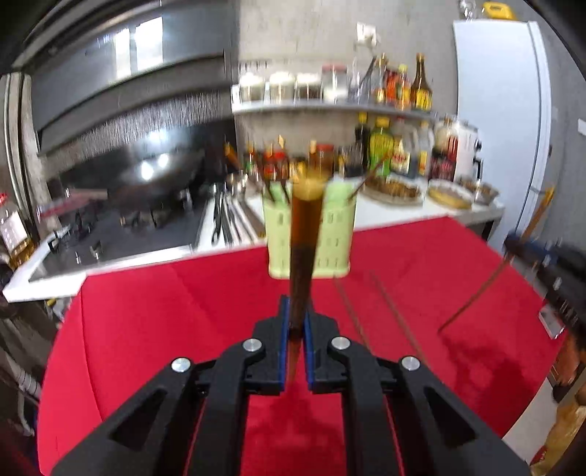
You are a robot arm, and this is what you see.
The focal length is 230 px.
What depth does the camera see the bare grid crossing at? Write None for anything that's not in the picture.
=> None
